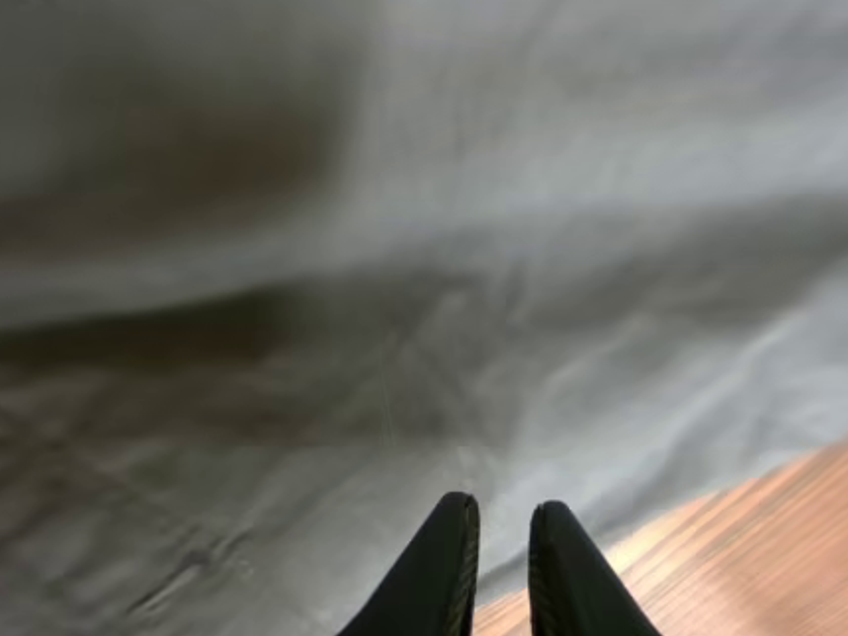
Moving straight along its axis, the tool tip reaches the level of the grey cloth at (376, 226) after 8.2 cm.
You point straight at the grey cloth at (376, 226) after moving 3.3 cm left and 1.7 cm up.
